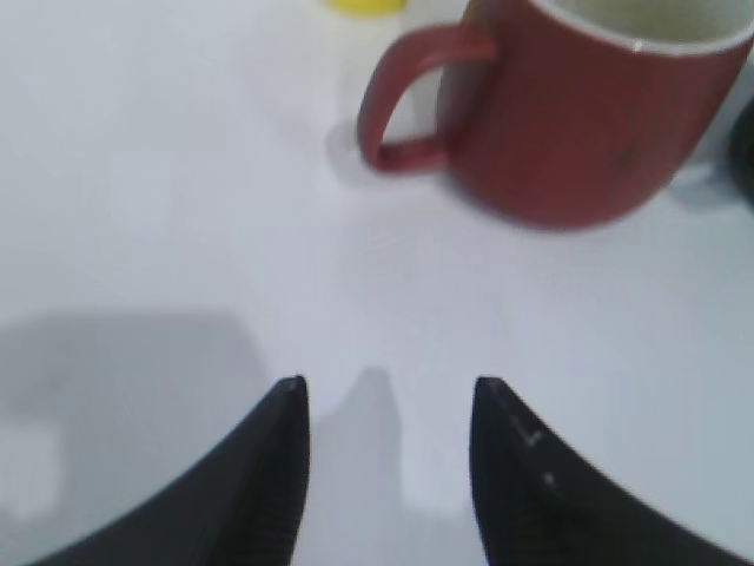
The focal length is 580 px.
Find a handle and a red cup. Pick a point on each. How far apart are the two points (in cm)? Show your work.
Handle: at (420, 52), depth ≈ 16.3 cm
Red cup: at (574, 109), depth ≈ 15.7 cm
Offset in the image plane ≈ 4.5 cm
Depth offset = 16.3 − 15.7 = 0.6 cm
Total distance = √(offset in the image plane² + depth offset²) = √(4.5² + 0.6²) = 4.5 cm
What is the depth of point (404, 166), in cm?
20.3
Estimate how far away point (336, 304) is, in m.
0.184
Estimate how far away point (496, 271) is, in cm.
19.7
